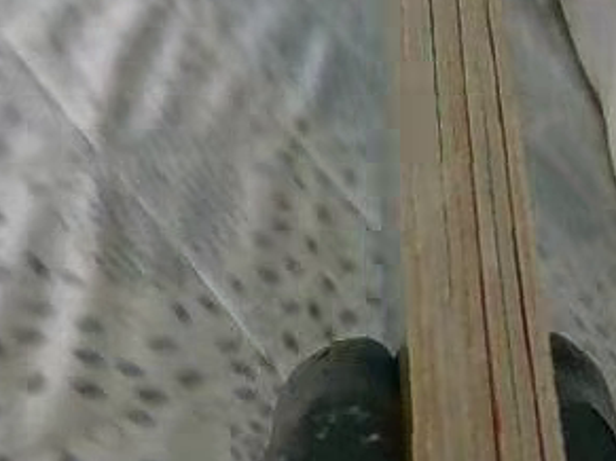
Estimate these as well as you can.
Say how far the spot at pixel (204, 426) is from the board book at (466, 356). (in inches)
Answer:
Roughly 8.2 inches.
Any idea how far the spot at pixel (225, 282) is from the spot at pixel (481, 392) in inches?
Answer:
Roughly 9.9 inches.
Distance of the spot at pixel (261, 166) relative to the spot at pixel (189, 341) in inches?
Answer:
Roughly 4.3 inches.
which one closer to camera, the board book at (466, 356) or the spot at pixel (225, 282)?
Answer:
The board book at (466, 356).
